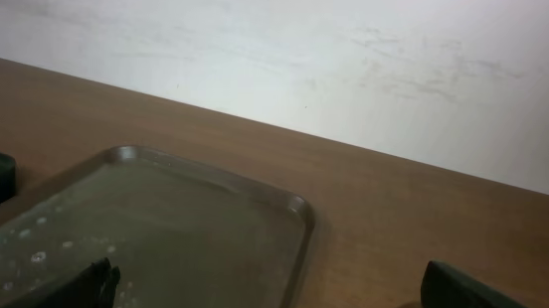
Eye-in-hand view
I'd like to know which is nearer the camera: the surface at (x=339, y=226) or the surface at (x=515, y=84).
surface at (x=339, y=226)
What is the distance between the surface at (x=470, y=194) and the surface at (x=515, y=84), measured point to point? Answer in metres. Just the number.
0.189
Seen from the camera, which is farther off, the surface at (x=469, y=57) or the surface at (x=109, y=201)?
surface at (x=469, y=57)
Which one is deeper in the image, the surface at (x=314, y=218) or the surface at (x=470, y=194)?
surface at (x=470, y=194)
For this image, determine the depth of the surface at (x=64, y=127). Answer in metres. Just the number.
0.502
I need the actual distance from the surface at (x=64, y=127) to the surface at (x=109, y=201), not the on-screen one. Answer in metres. Just the number.
0.220
